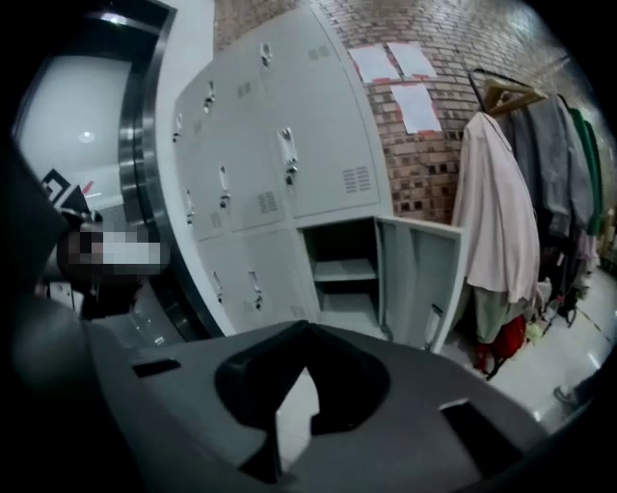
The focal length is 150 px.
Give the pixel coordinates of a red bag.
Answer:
(506,342)

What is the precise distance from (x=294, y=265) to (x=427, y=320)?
0.41 metres

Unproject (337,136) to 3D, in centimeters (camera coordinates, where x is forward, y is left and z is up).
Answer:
(33.1, -7.9, 29.0)

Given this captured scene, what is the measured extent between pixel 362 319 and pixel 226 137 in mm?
903

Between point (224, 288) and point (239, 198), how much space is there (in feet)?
1.65

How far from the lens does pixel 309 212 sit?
425 millimetres

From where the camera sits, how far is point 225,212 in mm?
535

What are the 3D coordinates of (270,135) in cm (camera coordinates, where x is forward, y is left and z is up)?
(38.2, 11.9, 34.1)

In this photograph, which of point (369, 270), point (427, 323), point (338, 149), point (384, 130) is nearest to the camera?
point (427, 323)

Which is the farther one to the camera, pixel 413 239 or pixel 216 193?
pixel 216 193

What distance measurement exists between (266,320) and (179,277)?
1.601 ft

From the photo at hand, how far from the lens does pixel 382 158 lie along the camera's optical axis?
316 millimetres

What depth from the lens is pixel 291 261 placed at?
502 mm

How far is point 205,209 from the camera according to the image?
0.57 meters

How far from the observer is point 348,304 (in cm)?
65.4

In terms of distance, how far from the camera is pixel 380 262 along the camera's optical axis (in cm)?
40.2

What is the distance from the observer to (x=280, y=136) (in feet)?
1.23

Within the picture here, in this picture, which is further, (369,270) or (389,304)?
(369,270)
